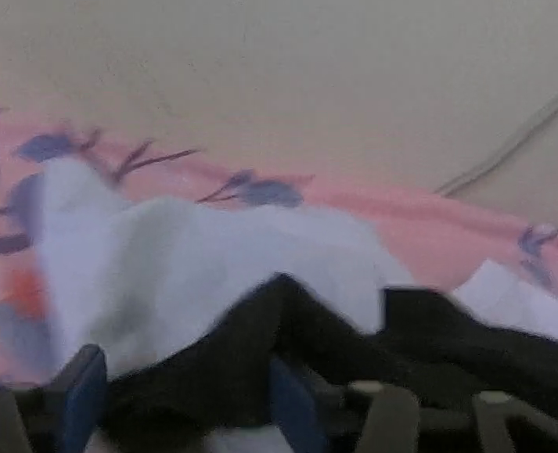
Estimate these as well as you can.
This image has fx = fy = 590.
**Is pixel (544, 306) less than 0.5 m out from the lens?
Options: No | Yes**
Yes

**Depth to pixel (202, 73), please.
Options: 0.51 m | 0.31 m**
0.31 m

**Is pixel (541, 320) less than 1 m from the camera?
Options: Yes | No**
Yes

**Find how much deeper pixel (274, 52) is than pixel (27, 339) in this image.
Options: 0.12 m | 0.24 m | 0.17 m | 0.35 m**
0.12 m

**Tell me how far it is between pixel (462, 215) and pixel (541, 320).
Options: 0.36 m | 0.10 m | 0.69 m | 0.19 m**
0.10 m

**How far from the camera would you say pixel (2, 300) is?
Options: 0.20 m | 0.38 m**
0.20 m

